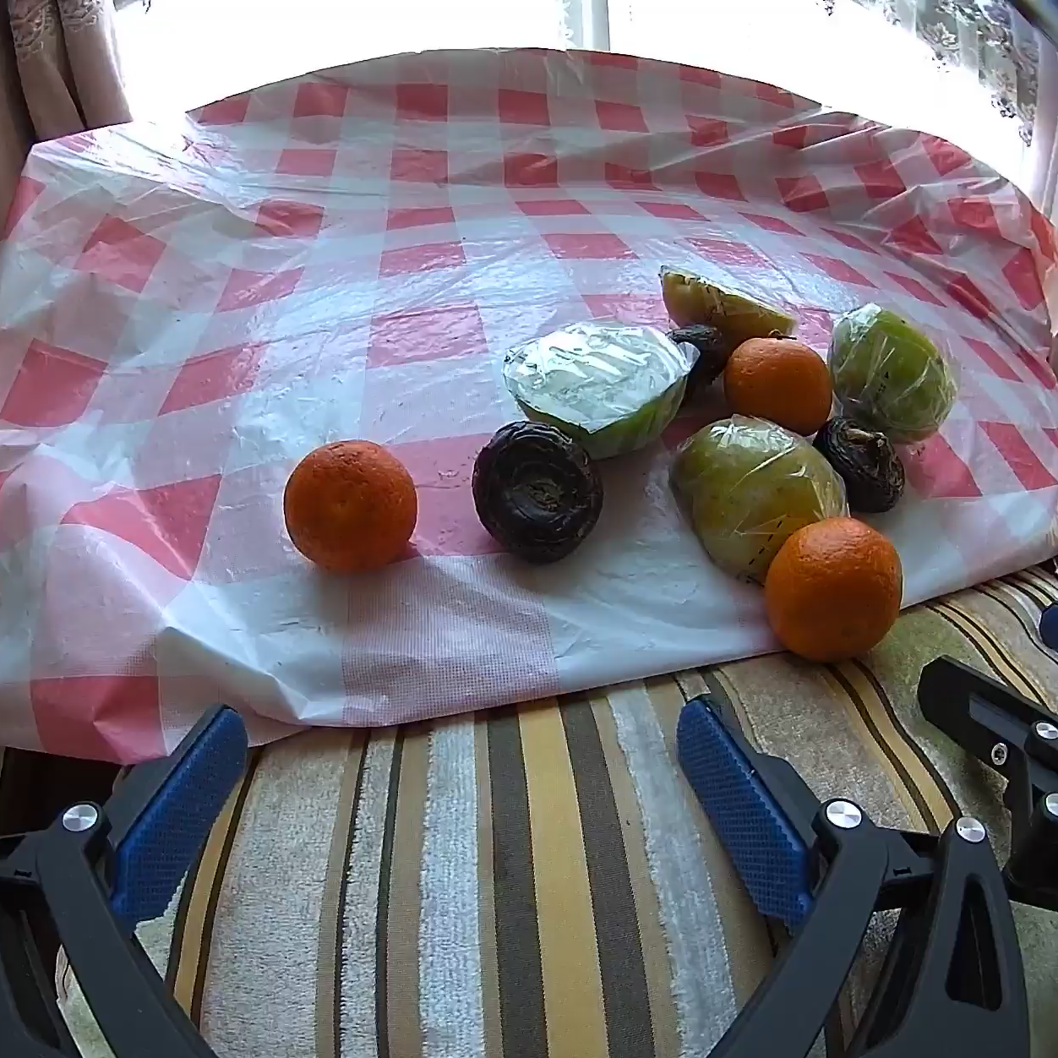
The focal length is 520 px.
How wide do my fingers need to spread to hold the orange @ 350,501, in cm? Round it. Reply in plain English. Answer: The width of the orange @ 350,501 is 4 cm.
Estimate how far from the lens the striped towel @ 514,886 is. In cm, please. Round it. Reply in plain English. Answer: Looking through the camera, the striped towel @ 514,886 is about 9 cm away.
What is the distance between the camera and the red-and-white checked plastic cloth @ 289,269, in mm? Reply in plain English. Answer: Along the camera's viewing axis, the red-and-white checked plastic cloth @ 289,269 is 327 mm out.
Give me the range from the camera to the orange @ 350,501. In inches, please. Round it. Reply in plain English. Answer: The range from the camera to the orange @ 350,501 is 5 in.
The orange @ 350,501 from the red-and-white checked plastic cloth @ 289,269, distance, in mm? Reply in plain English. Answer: A straight line from the orange @ 350,501 to the red-and-white checked plastic cloth @ 289,269 would be 294 mm long.
